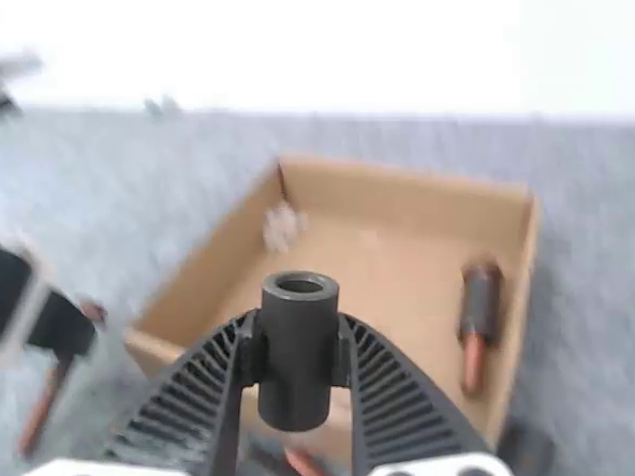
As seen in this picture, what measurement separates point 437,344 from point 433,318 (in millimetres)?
17

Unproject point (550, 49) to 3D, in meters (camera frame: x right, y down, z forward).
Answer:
(0.168, -0.136, 0.352)

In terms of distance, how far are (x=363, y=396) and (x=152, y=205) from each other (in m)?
0.330

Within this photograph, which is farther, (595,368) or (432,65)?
(432,65)

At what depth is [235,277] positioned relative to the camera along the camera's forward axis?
0.297 meters

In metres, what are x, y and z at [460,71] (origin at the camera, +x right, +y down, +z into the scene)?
(0.113, -0.132, 0.384)

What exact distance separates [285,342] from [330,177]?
0.207 meters

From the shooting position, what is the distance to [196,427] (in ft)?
0.285

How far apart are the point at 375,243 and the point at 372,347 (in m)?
0.206

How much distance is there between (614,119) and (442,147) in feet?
0.418

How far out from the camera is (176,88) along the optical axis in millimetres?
480

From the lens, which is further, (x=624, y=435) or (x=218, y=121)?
(x=218, y=121)

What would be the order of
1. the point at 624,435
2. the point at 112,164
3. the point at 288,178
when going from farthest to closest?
1. the point at 112,164
2. the point at 288,178
3. the point at 624,435

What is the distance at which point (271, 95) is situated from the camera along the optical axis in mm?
453

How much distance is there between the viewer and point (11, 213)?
0.414m

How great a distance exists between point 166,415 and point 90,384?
0.206m

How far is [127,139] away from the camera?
19.06 inches

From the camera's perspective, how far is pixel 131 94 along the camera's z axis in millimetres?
505

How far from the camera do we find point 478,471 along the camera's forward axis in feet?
0.248

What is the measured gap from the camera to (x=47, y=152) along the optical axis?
49.2 cm

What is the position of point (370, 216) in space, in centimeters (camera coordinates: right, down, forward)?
(3.4, -1.4, 31.6)

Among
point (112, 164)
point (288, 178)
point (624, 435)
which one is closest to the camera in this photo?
point (624, 435)

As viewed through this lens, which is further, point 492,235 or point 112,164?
point 112,164
